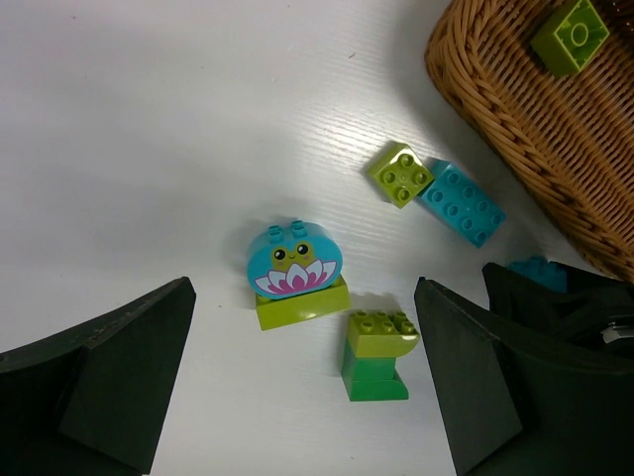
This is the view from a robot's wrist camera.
from the camera's view, the light-blue frog brick at column 295, row 260 is, relative to the wicker tray at column 562, row 133, on the left.
In image terms, the vertical direction the lime brick at column 377, row 334 must move to reach the light-blue frog brick at column 295, row 260 is up.
Horizontal move in the image needed to bring the lime brick at column 377, row 334 to the wicker tray at column 562, row 133: right.
The way the lime brick at column 377, row 334 must go, vertically in the frame, to land at the wicker tray at column 562, row 133 is up.
